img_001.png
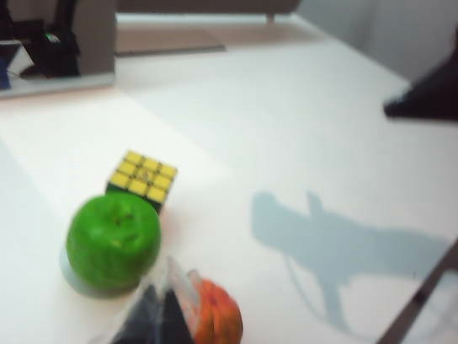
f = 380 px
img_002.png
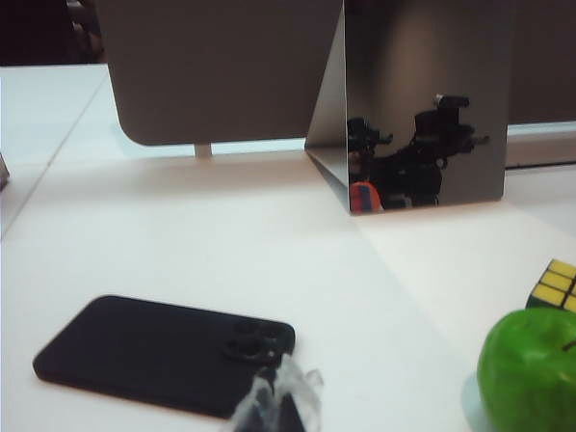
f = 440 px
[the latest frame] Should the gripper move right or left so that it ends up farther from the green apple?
Left
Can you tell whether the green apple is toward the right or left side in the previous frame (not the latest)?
Left
